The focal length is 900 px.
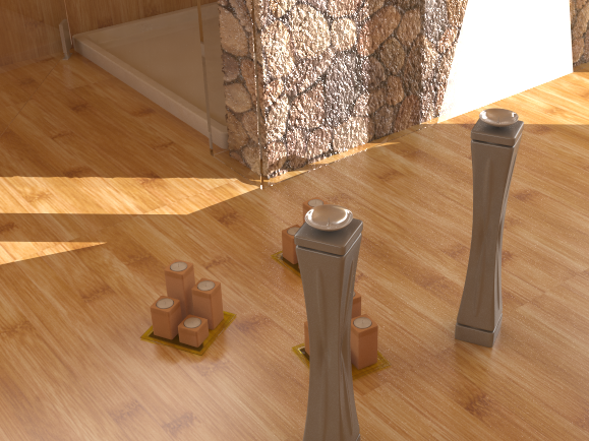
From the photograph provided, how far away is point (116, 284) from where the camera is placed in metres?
1.98

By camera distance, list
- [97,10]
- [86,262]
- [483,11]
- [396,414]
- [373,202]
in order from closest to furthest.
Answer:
[396,414] < [86,262] < [373,202] < [483,11] < [97,10]

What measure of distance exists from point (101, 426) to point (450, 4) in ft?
4.87

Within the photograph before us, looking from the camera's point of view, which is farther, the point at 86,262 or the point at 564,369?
the point at 86,262

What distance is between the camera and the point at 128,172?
7.93 ft

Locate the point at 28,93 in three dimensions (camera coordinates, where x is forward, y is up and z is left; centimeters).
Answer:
(278, 38, 80)

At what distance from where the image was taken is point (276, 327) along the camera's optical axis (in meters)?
1.83

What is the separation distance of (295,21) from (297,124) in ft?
0.89

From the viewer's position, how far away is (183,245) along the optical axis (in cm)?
211

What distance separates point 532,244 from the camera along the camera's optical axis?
2.06m

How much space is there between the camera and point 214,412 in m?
1.63

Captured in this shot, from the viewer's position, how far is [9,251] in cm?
211

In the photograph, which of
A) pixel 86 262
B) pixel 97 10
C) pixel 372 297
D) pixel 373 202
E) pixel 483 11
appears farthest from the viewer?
pixel 97 10

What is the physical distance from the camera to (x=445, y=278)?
196 centimetres

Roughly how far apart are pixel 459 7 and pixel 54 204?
1.21 metres

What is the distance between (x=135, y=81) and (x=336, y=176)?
2.78 ft

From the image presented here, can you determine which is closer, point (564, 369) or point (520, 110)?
point (564, 369)

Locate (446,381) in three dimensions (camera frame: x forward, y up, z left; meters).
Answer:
(1.68, -0.30, -0.28)

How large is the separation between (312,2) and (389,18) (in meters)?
0.26

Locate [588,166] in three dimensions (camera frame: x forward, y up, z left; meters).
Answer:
(2.38, 0.15, -0.79)

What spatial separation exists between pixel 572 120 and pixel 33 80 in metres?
1.64

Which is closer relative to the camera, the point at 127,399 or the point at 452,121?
the point at 127,399

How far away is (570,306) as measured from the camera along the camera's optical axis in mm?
1861
